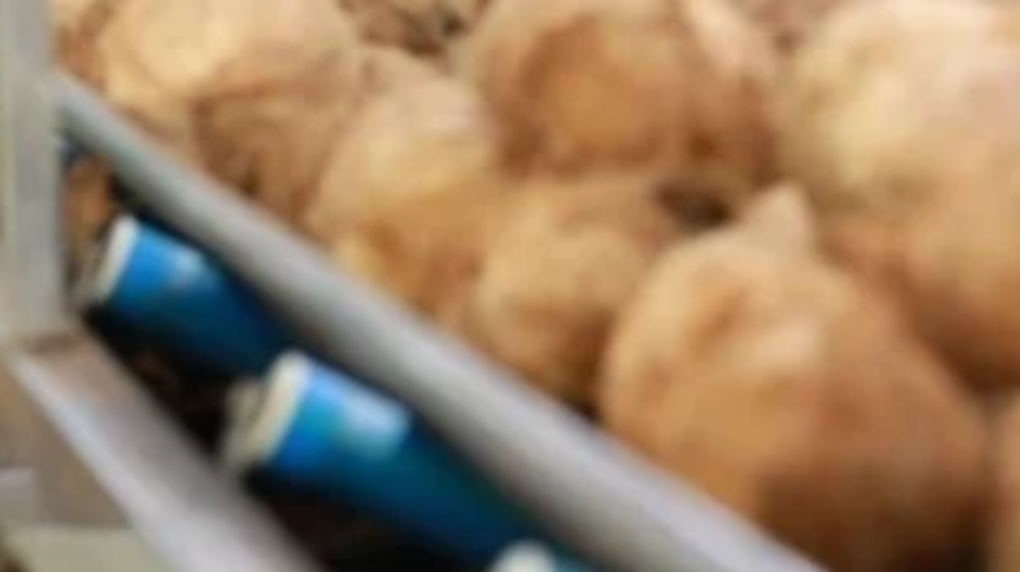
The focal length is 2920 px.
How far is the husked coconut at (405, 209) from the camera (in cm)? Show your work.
Edge pixels: (466, 85), (367, 281)
True span: about 12.7 cm
Span in the image = sqrt((466 - 367)^2 + (281 - 85)^2) = 220 px
Depth = focal length * true span / span in the image = 2920 * 12.7 / 220 = 168.6 cm
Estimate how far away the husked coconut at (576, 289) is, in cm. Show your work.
Edge pixels: (627, 174), (516, 375)
True span: about 12.3 cm
Span in the image = sqrt((627 - 516)^2 + (375 - 174)^2) = 230 px
Depth = focal length * true span / span in the image = 2920 * 12.3 / 230 = 156.2 cm
